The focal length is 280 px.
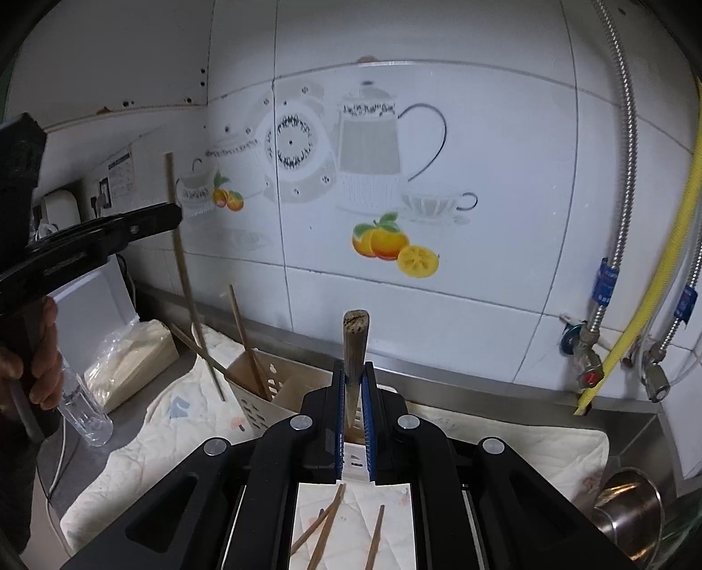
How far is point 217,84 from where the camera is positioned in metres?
0.28

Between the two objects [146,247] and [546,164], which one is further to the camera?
[146,247]

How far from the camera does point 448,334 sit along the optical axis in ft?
1.05

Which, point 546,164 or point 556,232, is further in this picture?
point 556,232

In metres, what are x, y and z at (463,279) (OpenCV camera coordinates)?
(0.122, -0.007, 0.284)

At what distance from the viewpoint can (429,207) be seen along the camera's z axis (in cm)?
26.7

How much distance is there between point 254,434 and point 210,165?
0.41 metres

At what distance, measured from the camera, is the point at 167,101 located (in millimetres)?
240

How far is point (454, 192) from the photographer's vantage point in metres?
0.25

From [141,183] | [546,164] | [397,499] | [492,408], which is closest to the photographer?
[546,164]

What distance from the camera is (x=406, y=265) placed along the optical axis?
0.30 m

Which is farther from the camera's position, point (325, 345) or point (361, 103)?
point (325, 345)

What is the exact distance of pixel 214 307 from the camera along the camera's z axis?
0.48 meters

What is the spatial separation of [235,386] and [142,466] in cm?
25.4

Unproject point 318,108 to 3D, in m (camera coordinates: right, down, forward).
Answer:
(-0.035, -0.195, 0.259)

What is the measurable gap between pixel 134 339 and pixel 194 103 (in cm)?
47.5

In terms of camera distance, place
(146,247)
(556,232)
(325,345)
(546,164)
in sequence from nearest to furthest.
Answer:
1. (546,164)
2. (556,232)
3. (325,345)
4. (146,247)

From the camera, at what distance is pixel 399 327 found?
34.3 cm

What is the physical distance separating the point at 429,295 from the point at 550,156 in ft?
0.67

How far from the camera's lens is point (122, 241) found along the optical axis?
121 millimetres

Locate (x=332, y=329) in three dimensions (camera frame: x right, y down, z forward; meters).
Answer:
(-0.026, 0.062, 0.387)

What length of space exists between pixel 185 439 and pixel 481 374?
0.46 metres

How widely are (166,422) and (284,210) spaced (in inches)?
15.73
